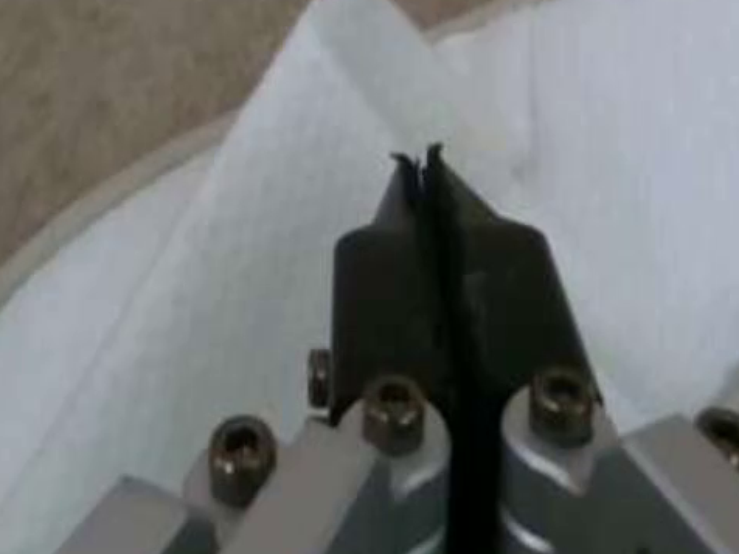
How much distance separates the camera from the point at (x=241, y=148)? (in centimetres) Around 13.6cm.
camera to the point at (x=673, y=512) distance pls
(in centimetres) About 7.4cm from the camera.
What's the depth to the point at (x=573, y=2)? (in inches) The camera is 7.4in from the point at (x=573, y=2).
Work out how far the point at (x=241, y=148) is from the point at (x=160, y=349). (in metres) About 0.030m.
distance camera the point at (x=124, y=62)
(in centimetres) Close to 20.1cm.
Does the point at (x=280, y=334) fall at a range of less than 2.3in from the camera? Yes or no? No.
